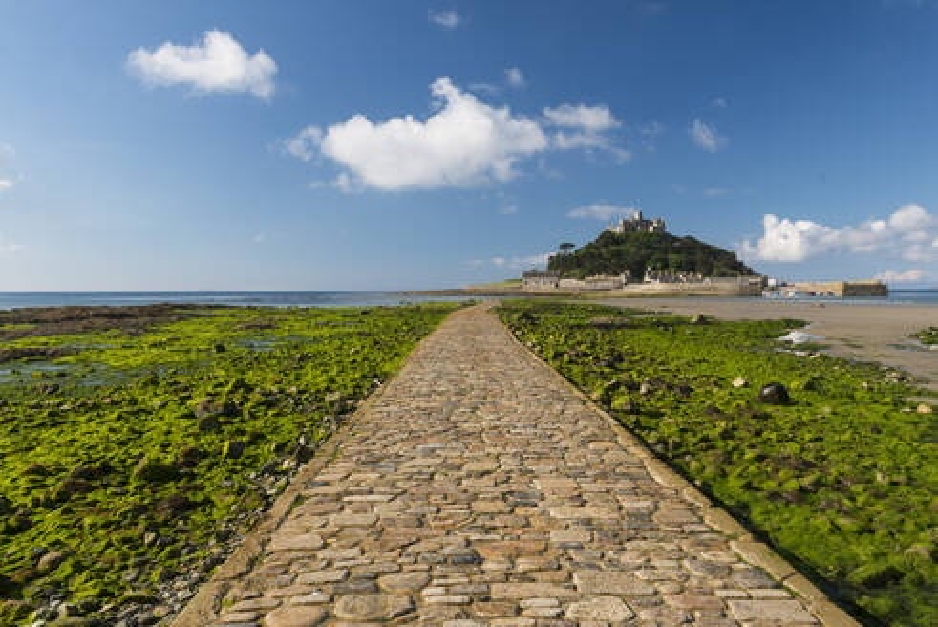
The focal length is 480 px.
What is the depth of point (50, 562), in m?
4.92
